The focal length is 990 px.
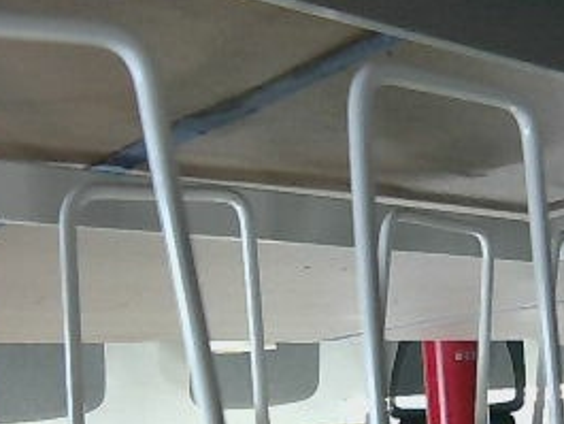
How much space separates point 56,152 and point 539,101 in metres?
0.107

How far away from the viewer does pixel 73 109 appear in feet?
0.664

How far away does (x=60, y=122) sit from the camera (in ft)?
0.688

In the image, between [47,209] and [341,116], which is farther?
[47,209]

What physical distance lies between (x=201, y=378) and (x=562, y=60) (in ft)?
0.233

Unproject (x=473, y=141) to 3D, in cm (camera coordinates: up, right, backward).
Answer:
(1.7, 4.6, -23.7)

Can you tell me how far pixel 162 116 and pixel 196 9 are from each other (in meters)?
0.024

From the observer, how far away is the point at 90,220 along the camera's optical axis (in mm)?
236

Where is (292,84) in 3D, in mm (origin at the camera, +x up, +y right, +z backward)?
(24, 2, -190)

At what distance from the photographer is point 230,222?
0.841 ft

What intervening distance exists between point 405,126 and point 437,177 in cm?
5.3

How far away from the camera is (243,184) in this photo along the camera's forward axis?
0.268 metres

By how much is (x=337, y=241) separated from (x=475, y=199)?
5.1 centimetres

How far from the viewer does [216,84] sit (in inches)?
7.47

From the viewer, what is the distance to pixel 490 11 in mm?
141

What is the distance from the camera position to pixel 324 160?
250 mm

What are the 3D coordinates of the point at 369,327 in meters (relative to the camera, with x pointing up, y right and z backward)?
(-0.018, 0.013, -0.152)

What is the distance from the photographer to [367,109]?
157 mm

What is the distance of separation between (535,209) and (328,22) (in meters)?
0.052

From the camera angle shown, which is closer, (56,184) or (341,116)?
(341,116)
